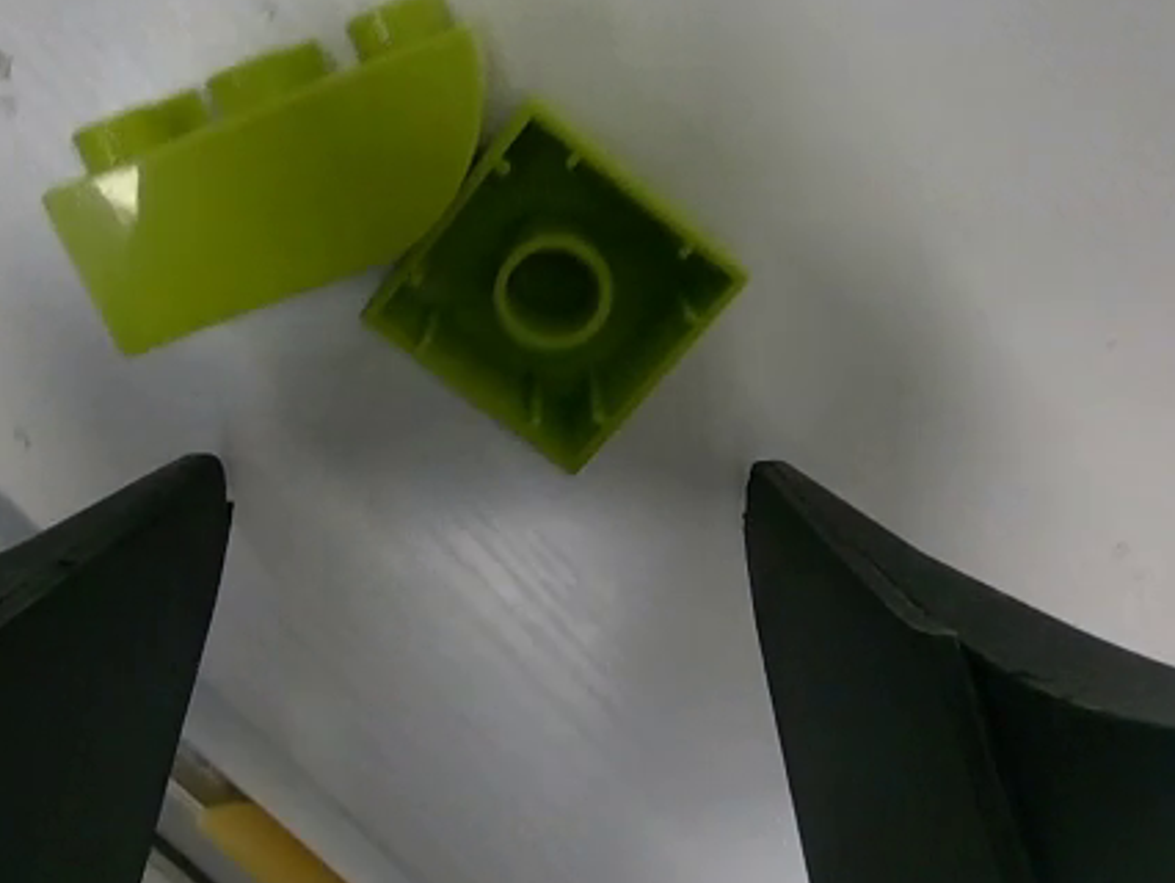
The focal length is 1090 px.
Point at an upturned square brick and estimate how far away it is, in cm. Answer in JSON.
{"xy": [555, 285], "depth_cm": 12.4}
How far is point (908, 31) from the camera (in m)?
0.132
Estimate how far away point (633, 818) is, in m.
0.172
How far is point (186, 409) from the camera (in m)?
0.150
